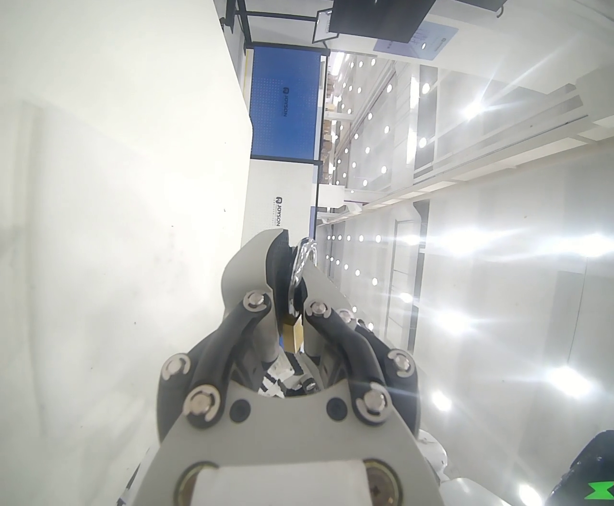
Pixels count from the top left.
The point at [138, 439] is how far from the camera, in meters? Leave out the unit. 0.24
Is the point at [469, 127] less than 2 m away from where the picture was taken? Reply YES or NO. NO.
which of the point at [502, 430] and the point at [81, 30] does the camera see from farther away point at [502, 430]
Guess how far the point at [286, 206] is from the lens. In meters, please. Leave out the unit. 3.16
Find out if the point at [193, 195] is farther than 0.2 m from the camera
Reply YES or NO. YES.
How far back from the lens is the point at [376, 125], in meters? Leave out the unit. 5.71
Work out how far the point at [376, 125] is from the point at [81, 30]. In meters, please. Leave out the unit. 6.73
